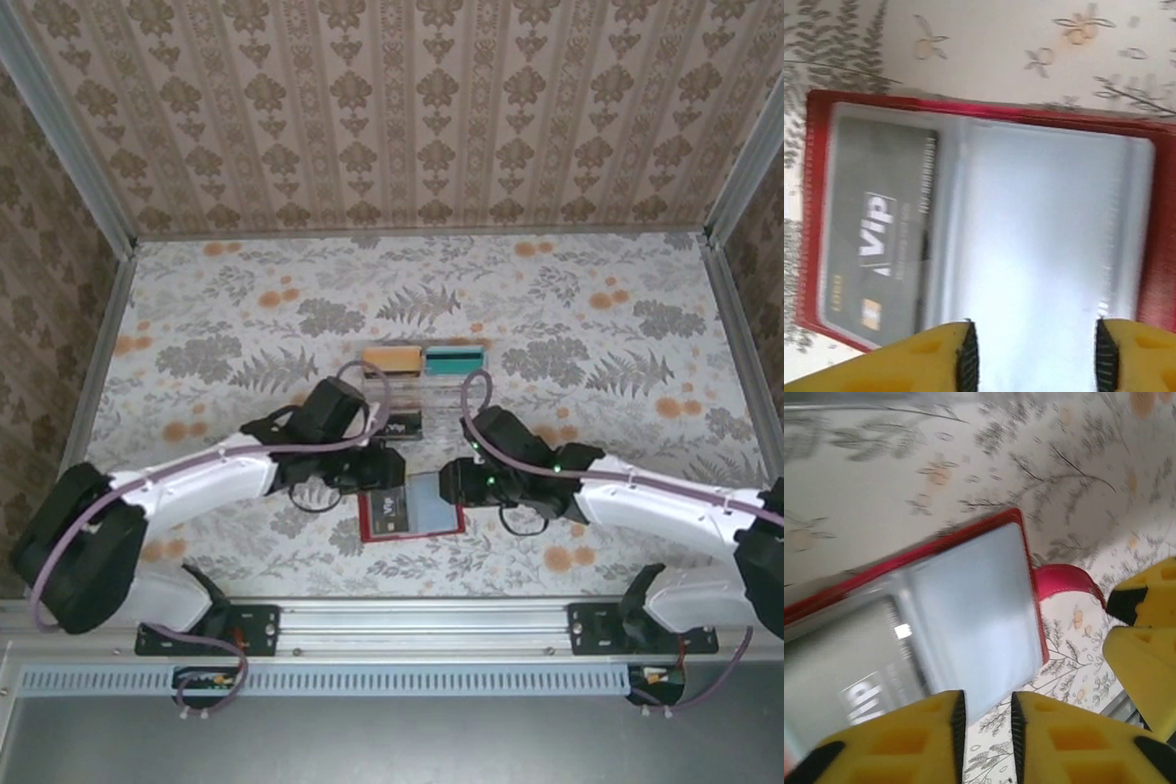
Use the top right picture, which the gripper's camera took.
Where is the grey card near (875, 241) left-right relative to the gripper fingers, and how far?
Left: 6.1cm.

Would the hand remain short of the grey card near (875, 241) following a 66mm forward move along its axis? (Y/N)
Y.

